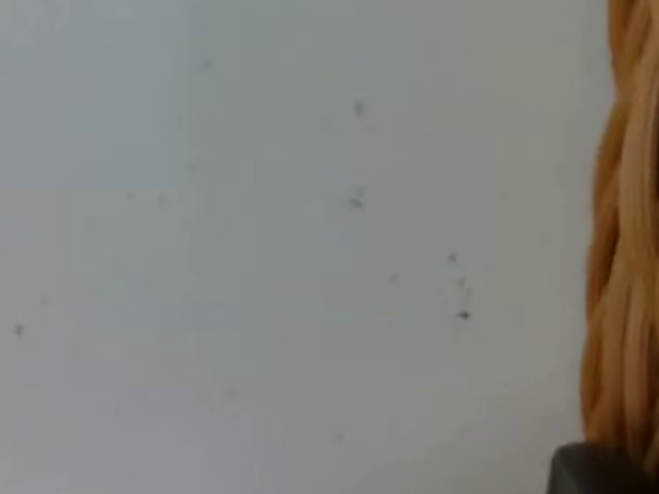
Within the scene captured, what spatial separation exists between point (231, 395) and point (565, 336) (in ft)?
0.146

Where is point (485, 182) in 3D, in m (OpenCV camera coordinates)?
(0.019, -0.008, 0.137)

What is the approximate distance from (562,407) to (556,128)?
38mm

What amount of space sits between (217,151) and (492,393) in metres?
0.049

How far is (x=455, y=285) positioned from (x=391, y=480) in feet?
0.090

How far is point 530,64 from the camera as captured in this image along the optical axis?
0.134 metres

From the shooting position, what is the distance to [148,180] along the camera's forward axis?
0.127 meters

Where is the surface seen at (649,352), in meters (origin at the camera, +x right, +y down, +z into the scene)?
(0.033, 0.011, 0.116)

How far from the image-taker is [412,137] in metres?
0.133

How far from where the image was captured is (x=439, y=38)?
0.130 m

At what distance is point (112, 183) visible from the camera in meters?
0.126

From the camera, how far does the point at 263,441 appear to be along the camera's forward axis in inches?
5.46

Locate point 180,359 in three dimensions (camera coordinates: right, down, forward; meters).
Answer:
(-0.018, 0.014, 0.133)

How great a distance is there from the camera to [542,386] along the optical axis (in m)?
0.146

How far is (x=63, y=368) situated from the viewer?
130 millimetres

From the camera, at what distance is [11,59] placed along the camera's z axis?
12.0cm

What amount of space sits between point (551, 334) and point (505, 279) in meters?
0.010

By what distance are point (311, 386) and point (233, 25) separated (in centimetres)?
4.6
